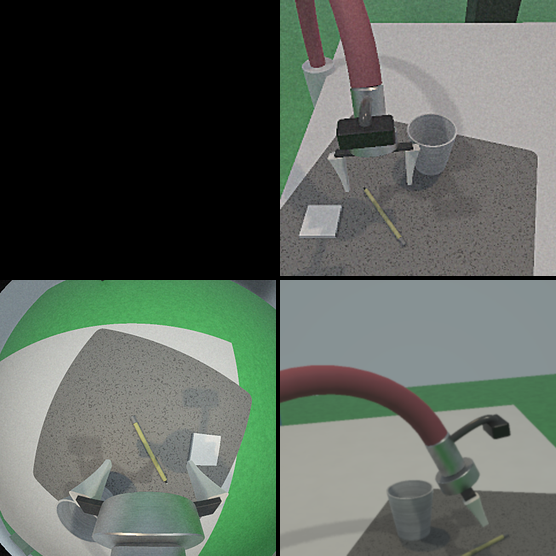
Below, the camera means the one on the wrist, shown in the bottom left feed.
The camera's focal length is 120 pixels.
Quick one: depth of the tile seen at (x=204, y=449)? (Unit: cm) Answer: 19.3cm.
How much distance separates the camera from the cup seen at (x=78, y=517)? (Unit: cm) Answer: 15.5cm.
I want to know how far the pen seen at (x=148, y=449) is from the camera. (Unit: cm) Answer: 20.4cm.
